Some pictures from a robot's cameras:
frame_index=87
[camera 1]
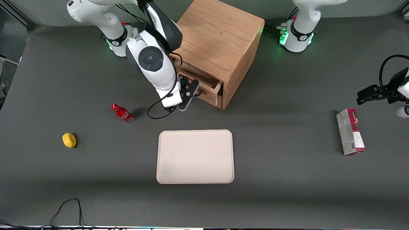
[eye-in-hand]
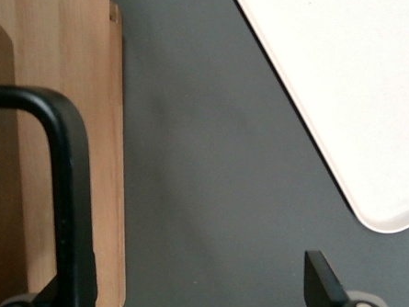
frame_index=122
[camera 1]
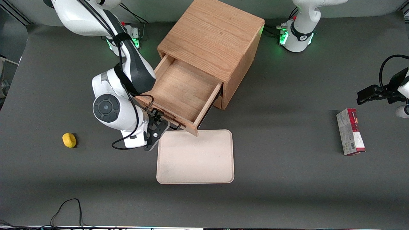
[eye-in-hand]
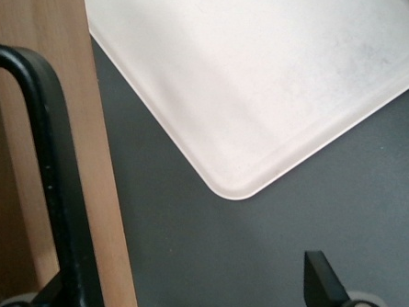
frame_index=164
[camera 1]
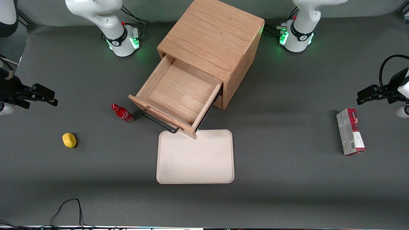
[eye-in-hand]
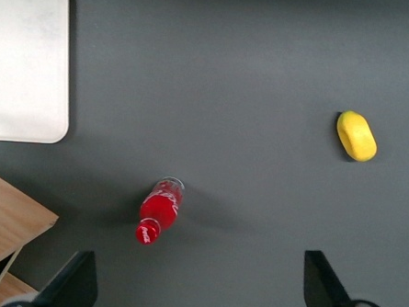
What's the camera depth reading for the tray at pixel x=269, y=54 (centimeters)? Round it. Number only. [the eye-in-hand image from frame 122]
35
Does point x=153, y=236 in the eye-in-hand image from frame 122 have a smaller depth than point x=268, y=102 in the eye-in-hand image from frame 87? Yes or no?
No.
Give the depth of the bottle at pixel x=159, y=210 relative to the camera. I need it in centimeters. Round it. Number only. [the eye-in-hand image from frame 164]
49
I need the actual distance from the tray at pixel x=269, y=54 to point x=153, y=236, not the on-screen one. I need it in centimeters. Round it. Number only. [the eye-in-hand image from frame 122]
24
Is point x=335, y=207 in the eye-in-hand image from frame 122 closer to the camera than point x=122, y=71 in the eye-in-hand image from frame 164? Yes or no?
Yes.
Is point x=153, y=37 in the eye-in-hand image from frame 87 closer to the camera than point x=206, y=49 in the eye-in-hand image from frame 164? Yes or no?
Yes.
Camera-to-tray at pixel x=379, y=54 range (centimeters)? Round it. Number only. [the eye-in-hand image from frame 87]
34
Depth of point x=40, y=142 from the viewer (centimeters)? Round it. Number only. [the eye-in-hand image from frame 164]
63
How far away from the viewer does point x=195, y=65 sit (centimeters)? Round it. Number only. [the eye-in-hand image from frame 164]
59
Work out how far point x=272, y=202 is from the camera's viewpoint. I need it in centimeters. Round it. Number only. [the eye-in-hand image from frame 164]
62
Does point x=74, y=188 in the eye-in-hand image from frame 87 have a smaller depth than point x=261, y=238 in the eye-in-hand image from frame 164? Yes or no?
Yes.
